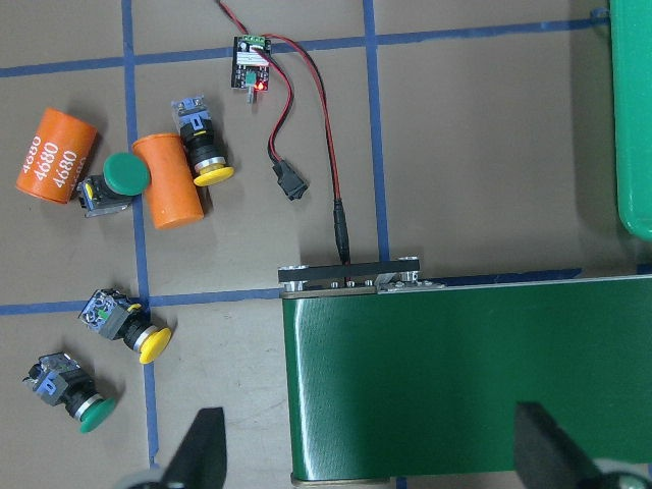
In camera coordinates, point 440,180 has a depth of 45.8 cm.
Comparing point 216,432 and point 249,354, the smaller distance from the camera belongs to point 216,432.
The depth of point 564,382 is 38.3 cm.
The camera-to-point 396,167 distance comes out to 46.0 cm.
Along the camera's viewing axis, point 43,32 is 47.3 cm out.
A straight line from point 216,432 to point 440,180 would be 37.1 cm long.
